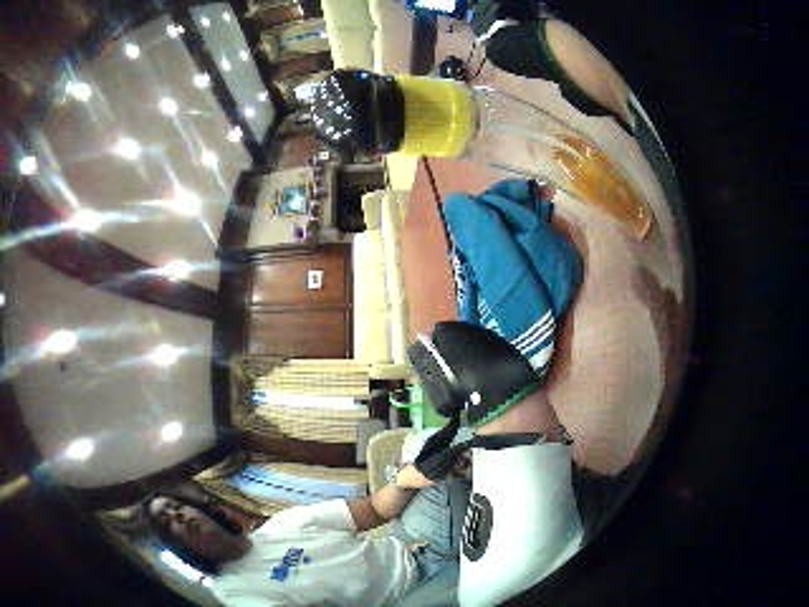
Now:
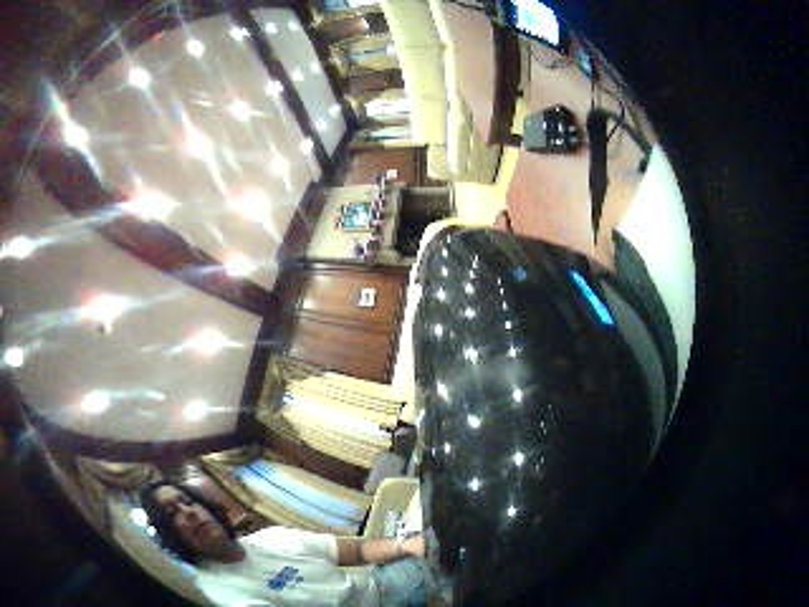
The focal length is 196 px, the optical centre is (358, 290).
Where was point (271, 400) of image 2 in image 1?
[243, 402]
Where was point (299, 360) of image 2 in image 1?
[260, 355]
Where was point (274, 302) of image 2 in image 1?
[221, 302]
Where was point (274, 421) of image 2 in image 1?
[250, 421]
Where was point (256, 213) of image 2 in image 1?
[191, 211]
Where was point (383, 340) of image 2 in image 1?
[338, 317]
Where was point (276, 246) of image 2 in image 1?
[215, 243]
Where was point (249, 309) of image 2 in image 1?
[198, 315]
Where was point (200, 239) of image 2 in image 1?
[138, 247]
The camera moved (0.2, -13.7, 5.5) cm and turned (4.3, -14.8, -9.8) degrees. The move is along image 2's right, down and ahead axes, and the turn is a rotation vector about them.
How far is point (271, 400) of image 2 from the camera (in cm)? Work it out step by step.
Same point in image 1: (243, 402)
Lens distortion: too large to triangulate
Depth by eye ≈ 332.8 cm
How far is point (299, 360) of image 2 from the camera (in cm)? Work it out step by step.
Same point in image 1: (260, 355)
Lens distortion: too large to triangulate
Depth by eye ≈ 346.5 cm
